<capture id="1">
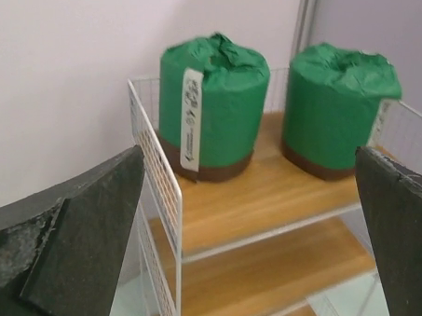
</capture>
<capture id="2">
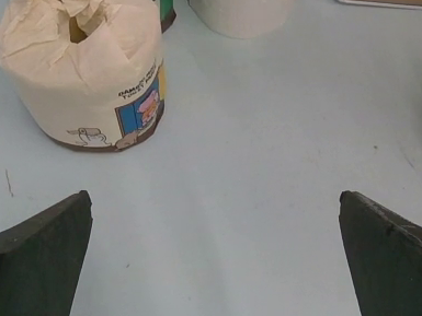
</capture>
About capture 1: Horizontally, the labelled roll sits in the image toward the right.
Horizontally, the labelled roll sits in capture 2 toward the left.
